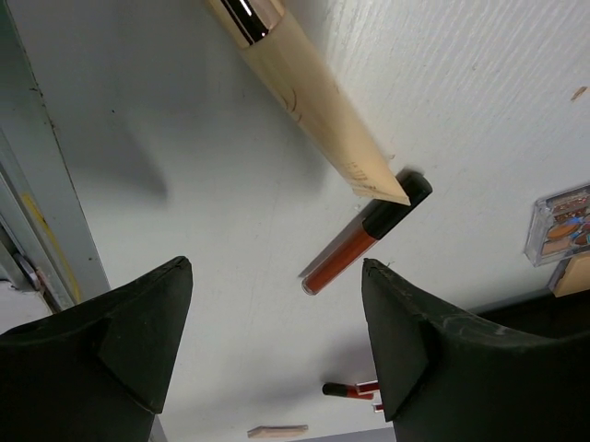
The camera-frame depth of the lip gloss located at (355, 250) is 203 mm.
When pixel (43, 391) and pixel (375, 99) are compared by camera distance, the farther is pixel (375, 99).
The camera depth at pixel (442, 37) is 123 mm.
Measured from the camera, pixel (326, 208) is 187 mm away.
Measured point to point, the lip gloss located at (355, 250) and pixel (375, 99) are 90 mm apart.
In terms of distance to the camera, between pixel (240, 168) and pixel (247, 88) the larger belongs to pixel (240, 168).
